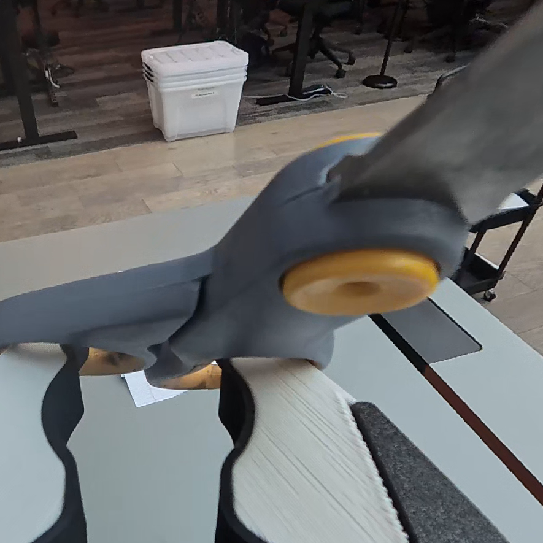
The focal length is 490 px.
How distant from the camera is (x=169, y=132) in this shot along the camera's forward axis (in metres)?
3.155

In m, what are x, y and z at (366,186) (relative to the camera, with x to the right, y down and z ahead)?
(0.011, -0.011, 0.073)

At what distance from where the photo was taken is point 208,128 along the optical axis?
10.764ft

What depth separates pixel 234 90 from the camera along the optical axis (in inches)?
125.97

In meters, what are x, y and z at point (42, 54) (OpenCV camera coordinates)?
(-1.924, -1.794, 4.110)

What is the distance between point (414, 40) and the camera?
526.5cm

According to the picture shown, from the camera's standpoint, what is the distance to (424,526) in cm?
7.3

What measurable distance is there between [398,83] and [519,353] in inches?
154.64

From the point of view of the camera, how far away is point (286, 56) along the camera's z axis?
478.1 cm

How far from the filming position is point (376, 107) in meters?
3.891

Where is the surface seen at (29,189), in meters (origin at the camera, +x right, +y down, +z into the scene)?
(-1.327, -0.459, 2.584)

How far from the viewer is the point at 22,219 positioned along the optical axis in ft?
7.674

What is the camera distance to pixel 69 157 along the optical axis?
2954 millimetres
